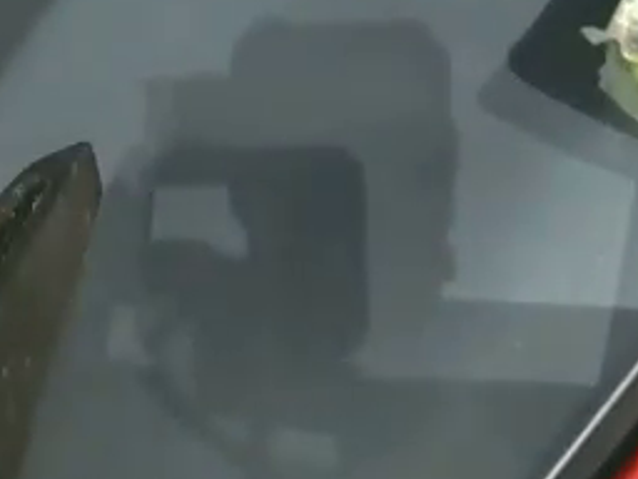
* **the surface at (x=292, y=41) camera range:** 16.7 cm.
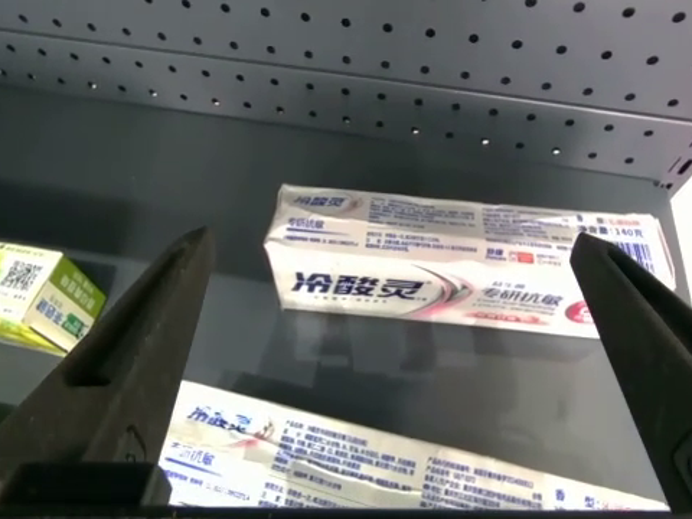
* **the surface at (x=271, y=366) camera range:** 24.7 cm.
